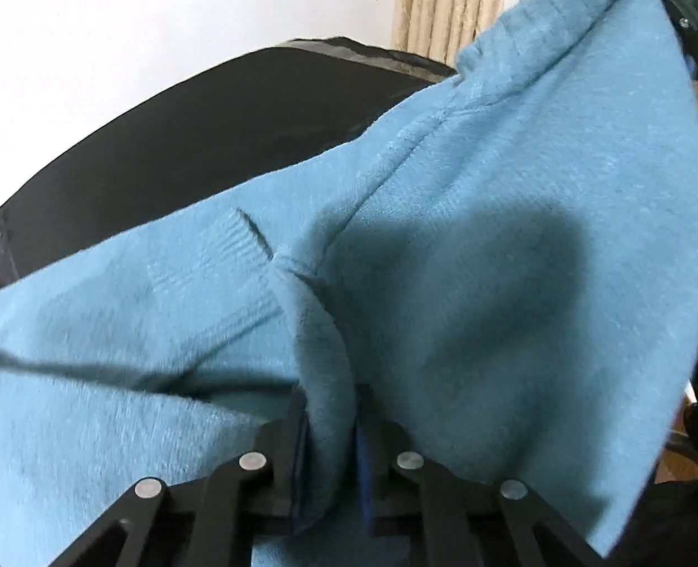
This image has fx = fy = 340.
[request] Would point (490, 417) be farther from the viewpoint than point (499, 167)? Return a boolean.
[reply] False
[request] Is point (406, 385) further back in the scene than point (535, 407)? Return a boolean.
[reply] True
[request] What's the camera's distance to point (418, 475)? Answer in centimeters. Roughly is fine. Number only.
[reply] 7
[request] What's the length of the vector from point (418, 475) to point (424, 444)? Answer in centimeters. Roughly is fine. Number only.
[reply] 4
[request] distance point (490, 417) and point (207, 33)
Answer in centimeters. Roughly is fine. Number only.
[reply] 104
[request] I want the one farther from the camera, point (424, 444) or point (207, 33).
[reply] point (207, 33)
[request] Give the 3D distance separating point (406, 385) and point (535, 407). Answer in centimeters. Roughly is fine. Number only.
[reply] 5
